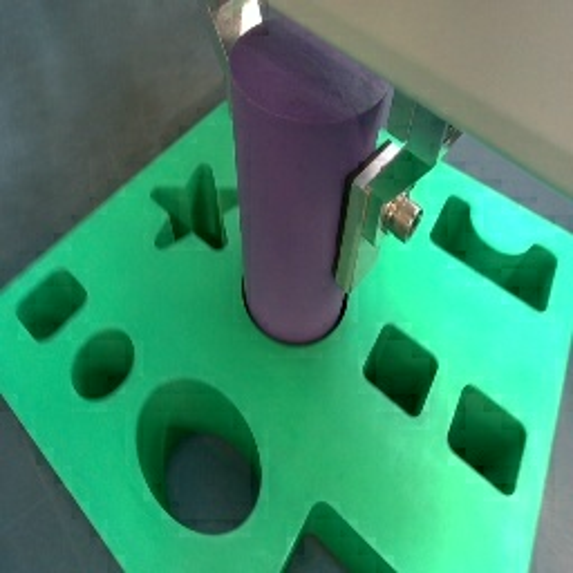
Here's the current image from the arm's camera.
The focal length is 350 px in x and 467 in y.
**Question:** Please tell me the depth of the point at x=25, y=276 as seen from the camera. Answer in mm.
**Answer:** The camera is 175 mm from the point at x=25, y=276.

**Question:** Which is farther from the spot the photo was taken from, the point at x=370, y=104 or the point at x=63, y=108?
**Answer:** The point at x=63, y=108 is deeper.

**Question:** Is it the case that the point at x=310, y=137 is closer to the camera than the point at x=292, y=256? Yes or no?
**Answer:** Yes

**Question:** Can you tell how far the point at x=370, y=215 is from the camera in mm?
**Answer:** That's 110 mm.

